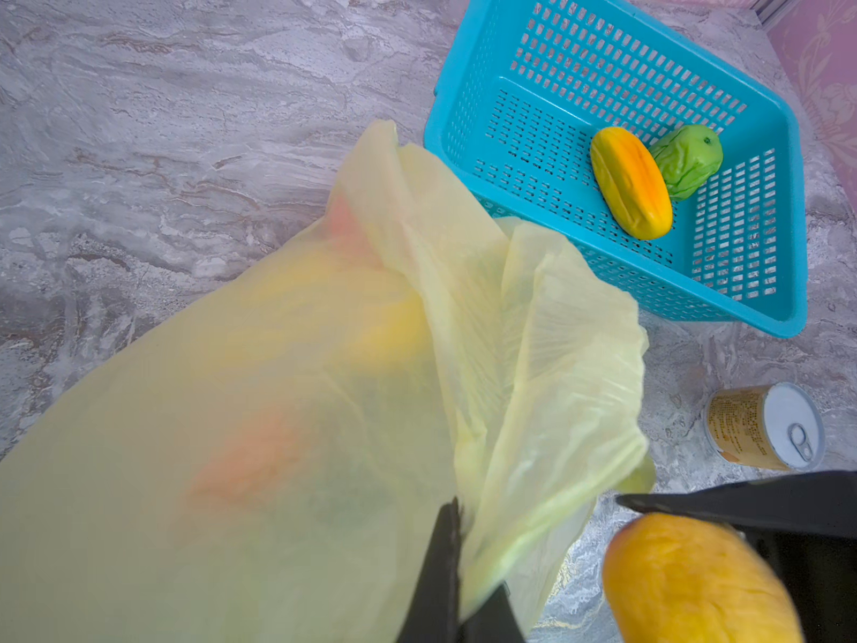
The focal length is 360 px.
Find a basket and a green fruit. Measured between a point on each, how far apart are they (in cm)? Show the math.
Basket: at (556, 70), depth ≈ 40.4 cm
Green fruit: at (688, 152), depth ≈ 38.0 cm
Offset across the image ≈ 16.4 cm
Depth offset = 40.4 - 38.0 = 2.4 cm
Total distance = √(offset across the image² + depth offset²) = √(16.4² + 2.4²) = 16.6 cm
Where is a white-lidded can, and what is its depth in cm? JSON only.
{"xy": [762, 423], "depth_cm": 32.8}
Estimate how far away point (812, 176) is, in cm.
55.1
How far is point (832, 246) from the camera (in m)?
0.521
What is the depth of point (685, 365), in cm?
39.7
